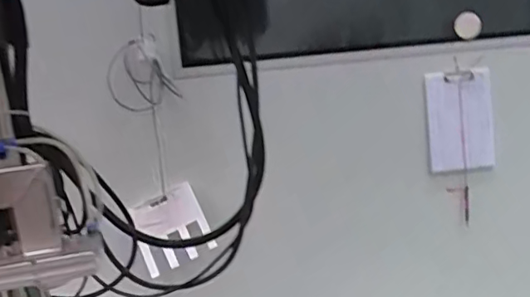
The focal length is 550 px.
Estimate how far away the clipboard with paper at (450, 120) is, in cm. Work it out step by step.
Endpoints: (441, 71), (448, 172)
Physical size ≈ 34.0 cm
Apparent size = √((448 − 441)² + (172 − 71)²) = 101 px
Depth = focal length × physical size / apparent size = 550 × 34.0 / 101 = 185.1 cm
